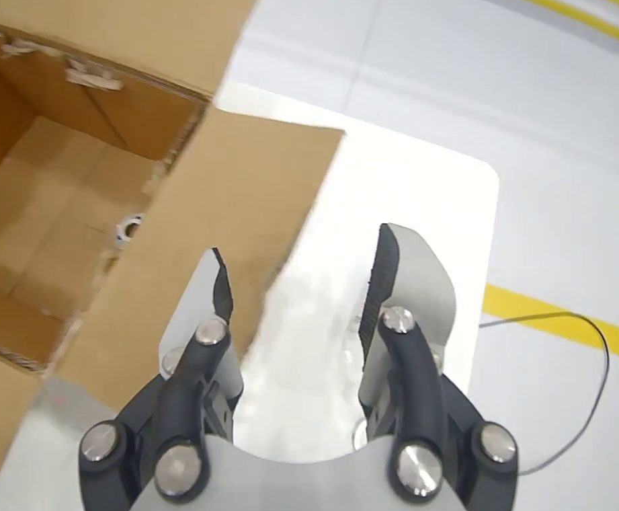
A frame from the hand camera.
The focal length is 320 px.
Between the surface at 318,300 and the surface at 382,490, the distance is 0.33m.
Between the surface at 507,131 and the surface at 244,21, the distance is 1.31m.
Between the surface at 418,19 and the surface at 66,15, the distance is 1.55m.
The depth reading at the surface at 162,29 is 0.26m.
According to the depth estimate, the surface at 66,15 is 0.26m from the camera.
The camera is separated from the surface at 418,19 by 1.35m.
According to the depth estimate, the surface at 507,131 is 1.22m from the camera.
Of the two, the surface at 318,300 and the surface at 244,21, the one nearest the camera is the surface at 244,21.
